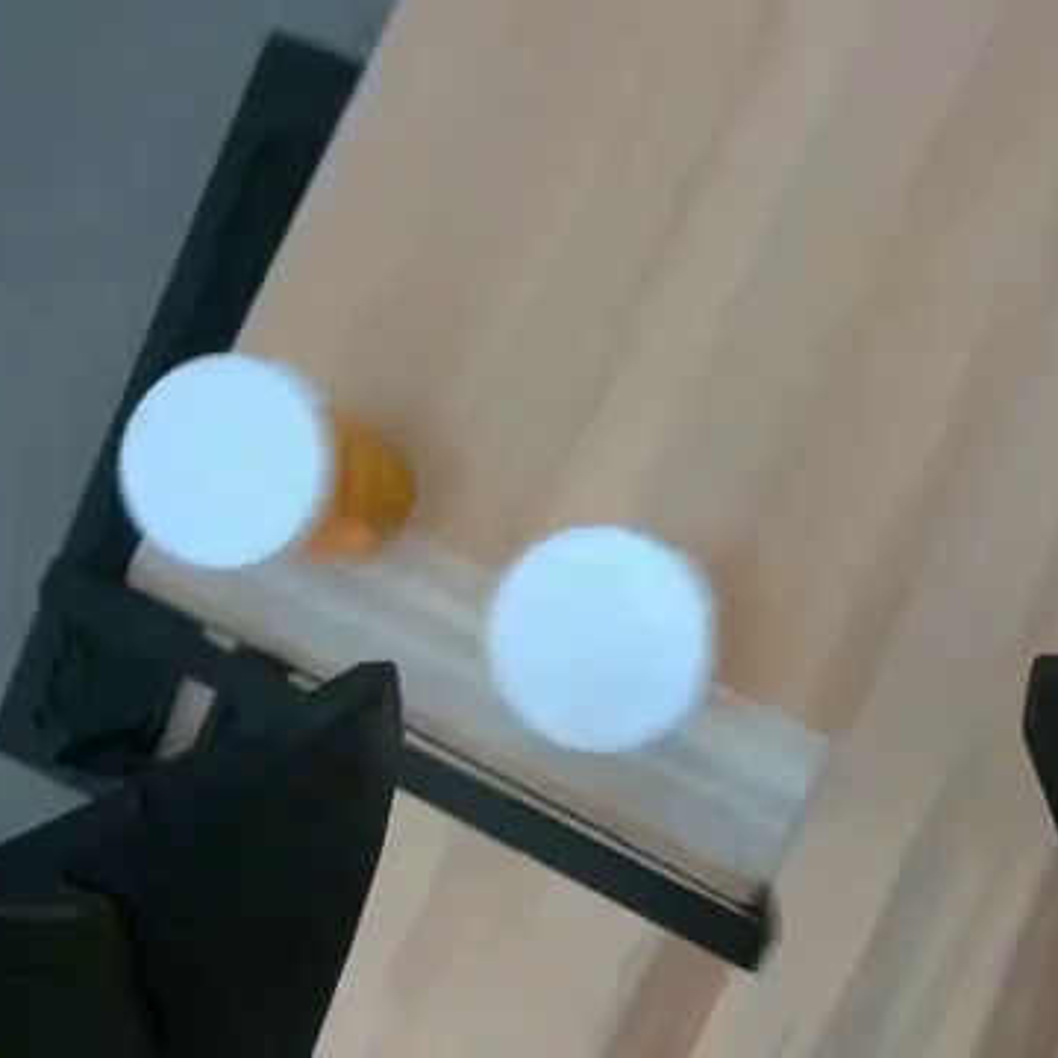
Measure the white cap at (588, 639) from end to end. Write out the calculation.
Physical size ~ 4.5 cm
Edges: (486, 639), (712, 639)
Apparent size = 712 - 486 = 226 px
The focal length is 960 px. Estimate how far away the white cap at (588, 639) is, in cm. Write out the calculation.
Distance = focal length * physical size / apparent size = 960 * 4.5 / 226 = 19.1 cm
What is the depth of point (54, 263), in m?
1.330
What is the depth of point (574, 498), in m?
0.256
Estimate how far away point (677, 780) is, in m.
0.250
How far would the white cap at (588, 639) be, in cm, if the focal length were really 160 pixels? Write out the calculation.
Distance = focal length * physical size / apparent size = 160 * 4.5 / 226 = 3.2 cm
